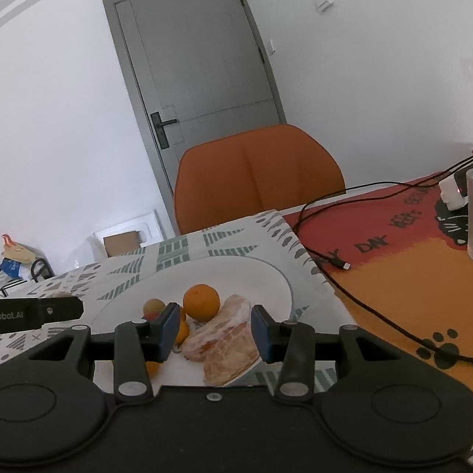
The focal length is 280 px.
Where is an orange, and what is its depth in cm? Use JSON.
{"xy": [201, 300], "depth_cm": 27.1}
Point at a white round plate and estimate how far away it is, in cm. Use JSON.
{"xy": [252, 279], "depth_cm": 28.6}
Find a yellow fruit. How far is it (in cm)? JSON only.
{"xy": [154, 305], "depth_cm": 29.7}
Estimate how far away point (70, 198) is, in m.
1.669
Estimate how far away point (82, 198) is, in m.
1.679
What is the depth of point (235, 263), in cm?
31.2
